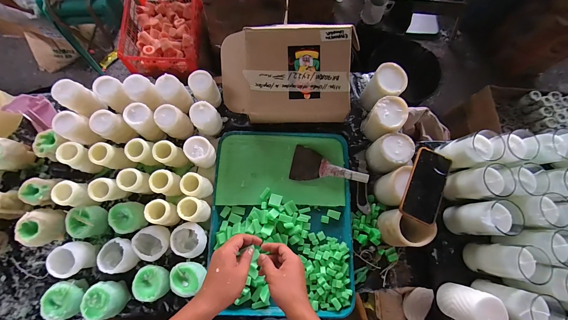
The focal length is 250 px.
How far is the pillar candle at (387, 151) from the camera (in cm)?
62.7
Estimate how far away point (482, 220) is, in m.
0.510
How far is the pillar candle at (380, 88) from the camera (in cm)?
67.3
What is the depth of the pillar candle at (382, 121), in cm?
64.9
